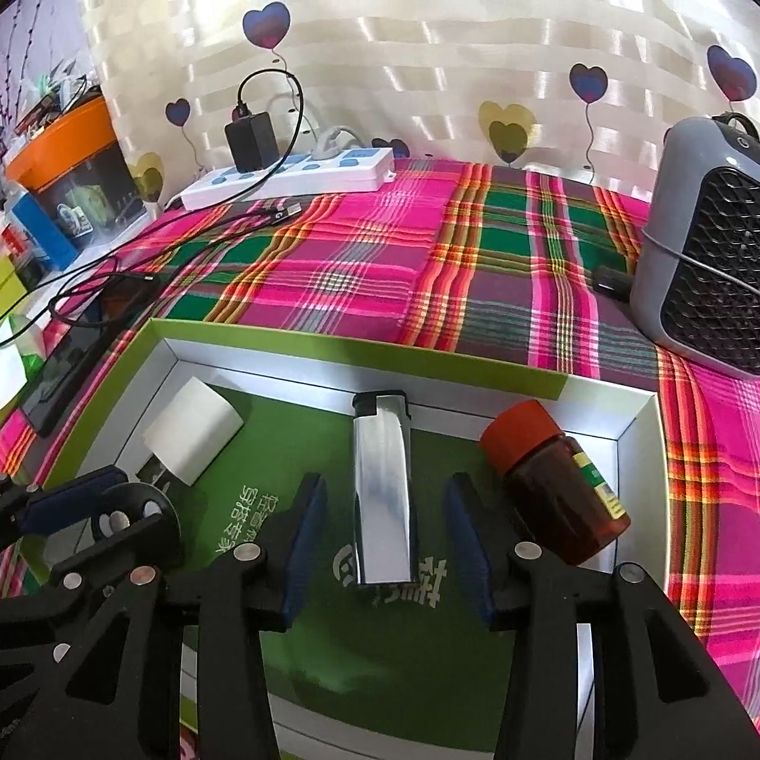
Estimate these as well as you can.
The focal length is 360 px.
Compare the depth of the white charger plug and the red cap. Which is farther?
the white charger plug

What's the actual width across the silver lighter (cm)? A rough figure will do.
2 centimetres

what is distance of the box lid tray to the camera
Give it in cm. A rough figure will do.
14 centimetres

